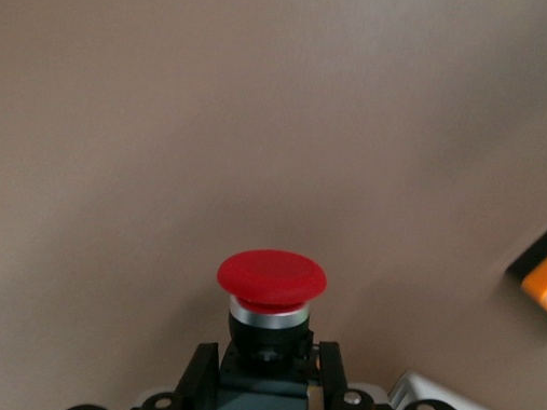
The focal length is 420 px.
### Who's farther from the camera here, point (8, 283) or point (475, 126)?
point (8, 283)

### What depth would a depth sensor at the camera report for point (164, 291) in millimeters?
418

### camera to point (388, 313) distance pls
In millimeters, please.
402

### Tell me if point (159, 156) is farther away than point (255, 384).
Yes.

### Depth reading at point (491, 53) in millimeters?
348

